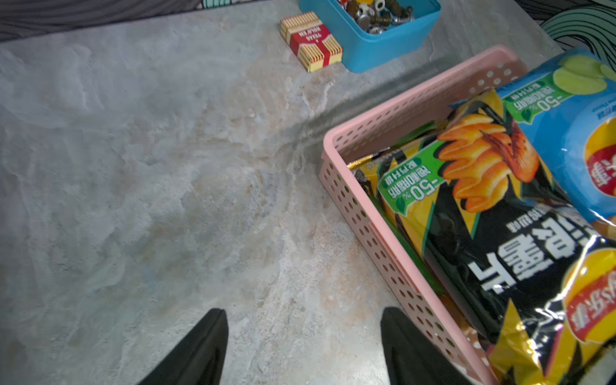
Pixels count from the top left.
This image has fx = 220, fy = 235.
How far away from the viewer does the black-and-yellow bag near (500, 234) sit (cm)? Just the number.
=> 17.0
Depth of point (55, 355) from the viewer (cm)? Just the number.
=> 19.5
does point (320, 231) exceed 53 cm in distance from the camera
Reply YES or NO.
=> NO
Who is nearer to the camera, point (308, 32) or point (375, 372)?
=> point (375, 372)
